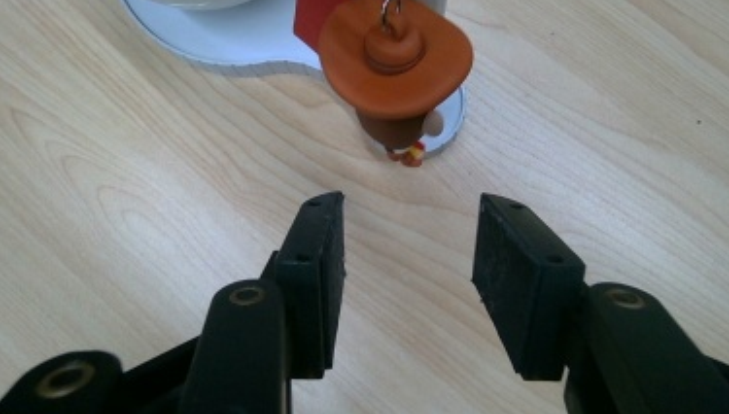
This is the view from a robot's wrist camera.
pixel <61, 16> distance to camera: 26.8 centimeters.
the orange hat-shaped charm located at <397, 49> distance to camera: 11.8 centimeters.
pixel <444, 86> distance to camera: 11.9 centimeters.
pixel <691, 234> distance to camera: 22.5 centimeters.
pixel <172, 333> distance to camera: 24.2 centimeters.
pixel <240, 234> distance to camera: 24.5 centimeters.
